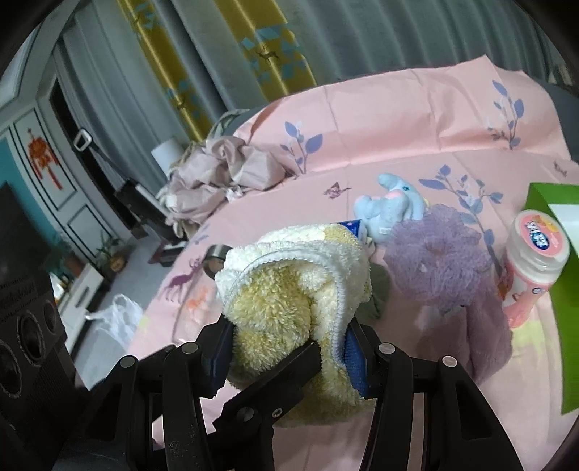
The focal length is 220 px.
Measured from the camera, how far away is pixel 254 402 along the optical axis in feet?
0.235

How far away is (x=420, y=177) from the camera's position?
0.359 m

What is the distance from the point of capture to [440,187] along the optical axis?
1.038 feet

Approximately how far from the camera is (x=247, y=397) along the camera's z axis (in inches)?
2.83

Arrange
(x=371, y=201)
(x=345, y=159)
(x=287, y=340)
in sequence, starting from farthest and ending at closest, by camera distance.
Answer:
(x=345, y=159)
(x=371, y=201)
(x=287, y=340)

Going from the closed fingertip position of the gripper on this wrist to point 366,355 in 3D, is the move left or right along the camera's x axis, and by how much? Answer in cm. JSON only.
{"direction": "right", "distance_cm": 2.9}

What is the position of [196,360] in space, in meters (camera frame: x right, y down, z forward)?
(-0.033, 0.041, 0.070)

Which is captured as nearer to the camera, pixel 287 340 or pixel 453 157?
pixel 287 340

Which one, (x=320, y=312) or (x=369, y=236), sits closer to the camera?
(x=320, y=312)

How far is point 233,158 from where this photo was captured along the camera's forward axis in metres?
0.538

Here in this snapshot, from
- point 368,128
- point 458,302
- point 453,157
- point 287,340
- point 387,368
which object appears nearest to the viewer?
point 387,368

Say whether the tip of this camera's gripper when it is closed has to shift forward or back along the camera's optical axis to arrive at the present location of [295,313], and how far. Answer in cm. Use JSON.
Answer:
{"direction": "back", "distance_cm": 3.1}

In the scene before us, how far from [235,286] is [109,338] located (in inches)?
61.39

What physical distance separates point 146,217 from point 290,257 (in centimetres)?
131.8

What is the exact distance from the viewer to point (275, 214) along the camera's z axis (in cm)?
45.1

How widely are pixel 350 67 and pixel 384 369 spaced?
1033 mm

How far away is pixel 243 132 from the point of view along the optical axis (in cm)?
56.5

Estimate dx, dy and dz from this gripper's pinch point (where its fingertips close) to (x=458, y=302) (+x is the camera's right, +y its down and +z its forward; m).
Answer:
(0.144, 0.010, 0.016)

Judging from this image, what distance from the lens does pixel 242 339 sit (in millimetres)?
95

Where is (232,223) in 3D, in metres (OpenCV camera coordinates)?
(-0.126, -0.056, 0.497)

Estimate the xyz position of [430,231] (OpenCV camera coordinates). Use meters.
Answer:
(0.150, -0.017, 0.200)

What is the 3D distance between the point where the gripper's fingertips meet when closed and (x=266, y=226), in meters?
0.314

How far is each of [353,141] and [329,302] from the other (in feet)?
1.650

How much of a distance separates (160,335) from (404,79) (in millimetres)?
766

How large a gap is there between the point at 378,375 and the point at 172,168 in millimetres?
824

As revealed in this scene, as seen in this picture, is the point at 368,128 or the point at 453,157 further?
the point at 368,128

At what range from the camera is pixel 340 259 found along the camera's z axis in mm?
100
